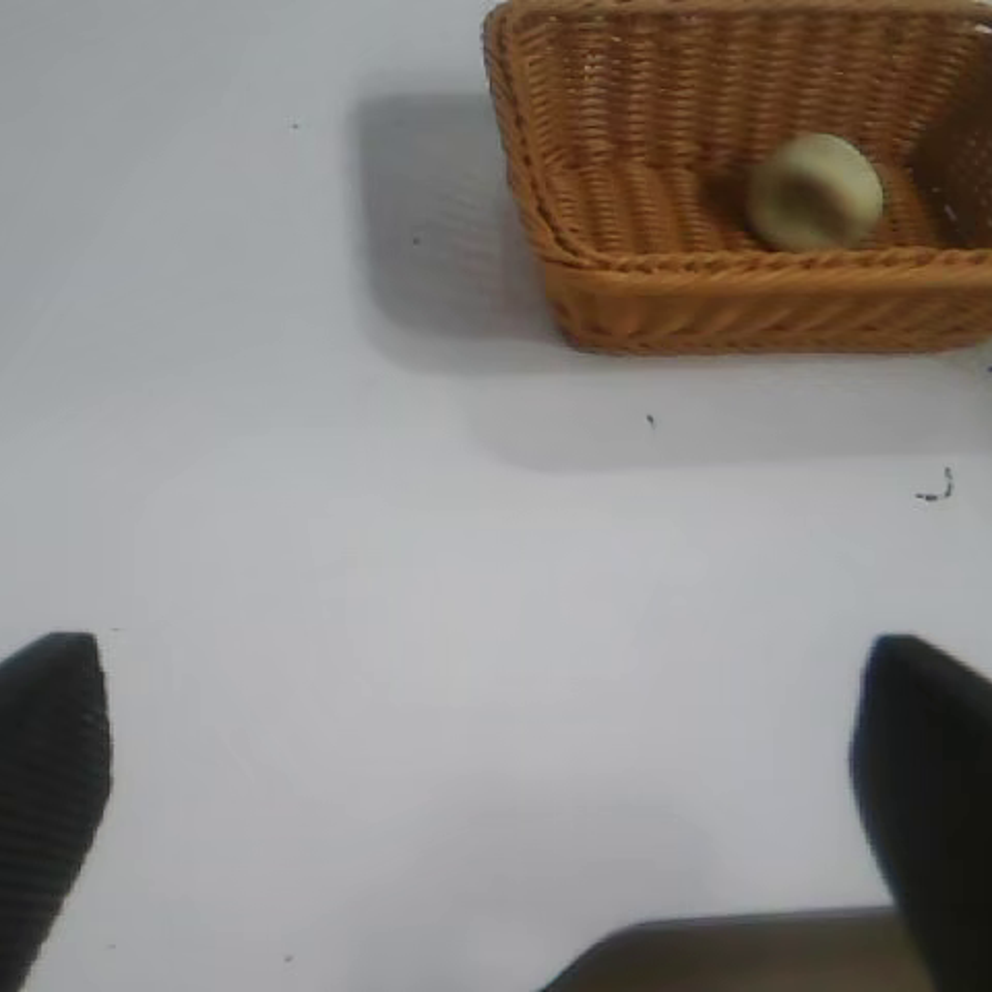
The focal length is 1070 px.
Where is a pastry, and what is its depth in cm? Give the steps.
Location: (811, 191)
Endpoints: (747, 192), (883, 192)
Size in pixels = 883 - 747 = 136 px
Physical size ≈ 5.8 cm
Depth = focal length · physical size / size in pixels = 1070 · 5.8 / 136 = 45.6 cm
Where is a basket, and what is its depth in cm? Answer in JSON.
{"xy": [749, 311], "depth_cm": 40.1}
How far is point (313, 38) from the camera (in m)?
0.548
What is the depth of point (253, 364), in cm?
41.9
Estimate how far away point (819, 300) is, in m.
0.396
